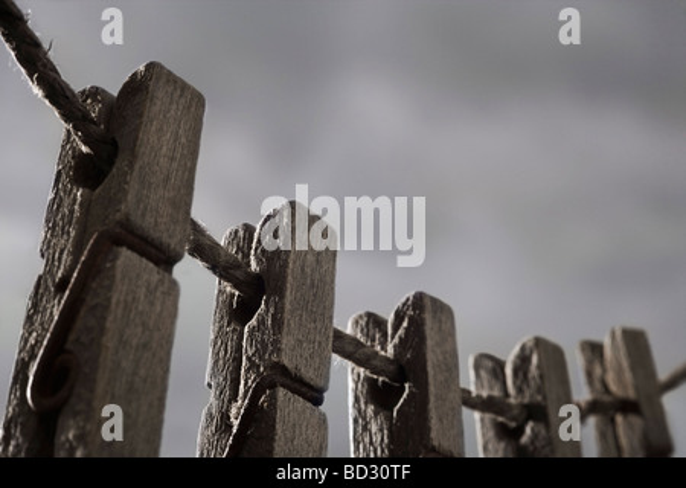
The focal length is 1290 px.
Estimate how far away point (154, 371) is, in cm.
15.0
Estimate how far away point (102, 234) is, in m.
0.153
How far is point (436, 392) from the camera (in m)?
0.199
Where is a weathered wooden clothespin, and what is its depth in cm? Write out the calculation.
Pixel: (272, 345)
Opposite edges: (256, 455), (293, 202)
Span in the image = √((293 - 256)² + (455 - 202)²) = 256 px
Physical span ≈ 3.6 cm
Distance = focal length · physical span / span in the image = 1290 · 3.6 / 256 = 18.1 cm
